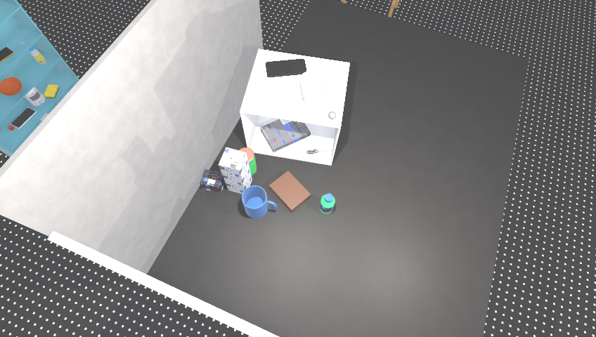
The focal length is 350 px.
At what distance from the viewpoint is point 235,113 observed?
236.2 centimetres

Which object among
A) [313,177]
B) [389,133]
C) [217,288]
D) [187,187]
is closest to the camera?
[217,288]

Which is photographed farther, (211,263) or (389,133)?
(389,133)

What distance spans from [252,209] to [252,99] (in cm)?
38.1

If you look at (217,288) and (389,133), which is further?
(389,133)

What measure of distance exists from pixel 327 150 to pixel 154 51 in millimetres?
771

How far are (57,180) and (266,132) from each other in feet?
2.418

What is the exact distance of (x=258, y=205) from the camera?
4.386 ft

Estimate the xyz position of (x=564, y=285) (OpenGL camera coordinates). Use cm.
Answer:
(156.9, -69.0, -208.7)

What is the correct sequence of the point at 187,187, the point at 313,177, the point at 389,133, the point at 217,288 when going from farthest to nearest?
1. the point at 187,187
2. the point at 389,133
3. the point at 313,177
4. the point at 217,288

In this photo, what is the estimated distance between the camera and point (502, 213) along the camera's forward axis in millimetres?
1352

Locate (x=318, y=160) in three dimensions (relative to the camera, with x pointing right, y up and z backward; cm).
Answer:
(8.4, 3.3, -142.7)

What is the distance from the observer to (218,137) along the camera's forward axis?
7.369 ft

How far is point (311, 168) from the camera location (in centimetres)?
141.7

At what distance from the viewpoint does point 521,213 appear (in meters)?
2.281

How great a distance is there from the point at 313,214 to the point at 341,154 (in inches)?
11.17

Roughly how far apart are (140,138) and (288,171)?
64.5 cm

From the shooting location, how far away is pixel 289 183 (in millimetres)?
1347

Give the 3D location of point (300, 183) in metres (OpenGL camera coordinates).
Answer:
(0.009, -0.058, -1.349)

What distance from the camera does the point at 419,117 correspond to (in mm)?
1539

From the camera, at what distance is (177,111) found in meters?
1.672

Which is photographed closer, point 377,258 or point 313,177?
point 377,258

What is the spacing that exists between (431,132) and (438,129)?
3.6 centimetres
